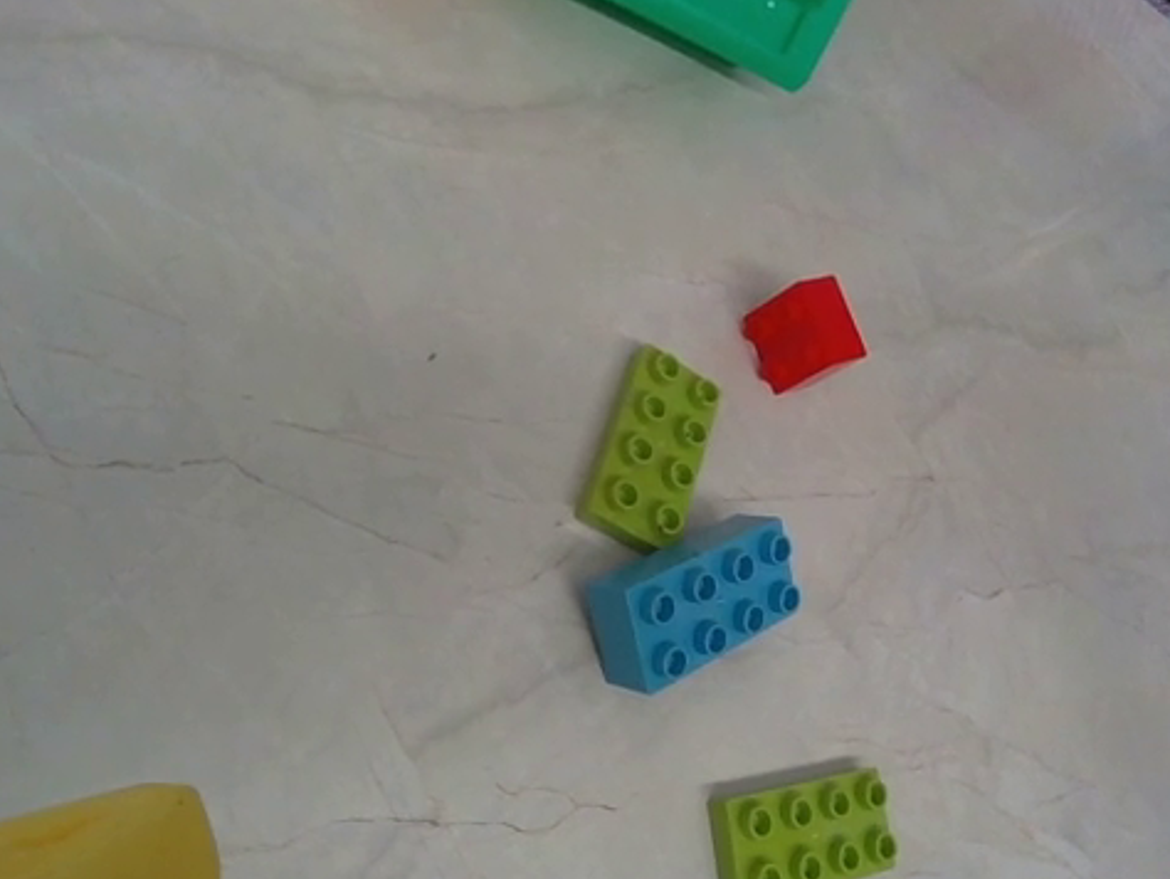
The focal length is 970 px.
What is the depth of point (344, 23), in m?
0.29
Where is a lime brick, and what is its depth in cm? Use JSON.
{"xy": [798, 838], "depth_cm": 29.0}
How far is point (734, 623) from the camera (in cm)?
28.6
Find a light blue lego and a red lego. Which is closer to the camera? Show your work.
Light blue lego: pixel (712, 591), depth ≈ 27.6 cm
Red lego: pixel (798, 332), depth ≈ 33.4 cm
Comparison: 27.6 < 33.4
Closer: light blue lego
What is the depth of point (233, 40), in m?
0.27
